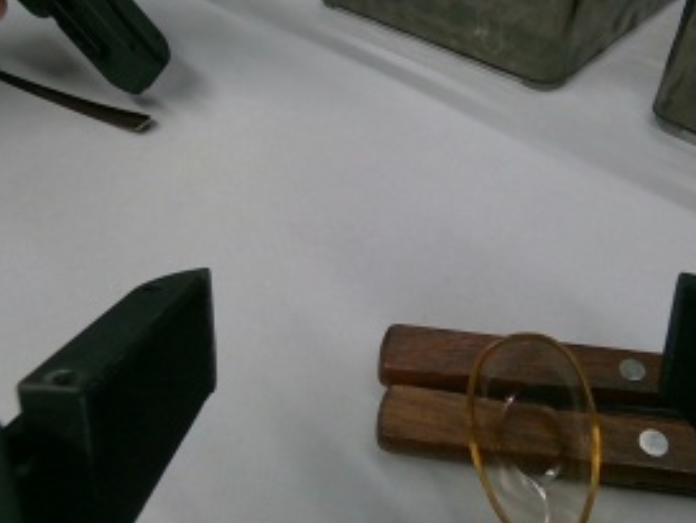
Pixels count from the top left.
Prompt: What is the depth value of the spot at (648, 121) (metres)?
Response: 0.197 m

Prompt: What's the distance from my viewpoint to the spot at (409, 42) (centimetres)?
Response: 25.8 cm

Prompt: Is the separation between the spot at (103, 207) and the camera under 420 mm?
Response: Yes

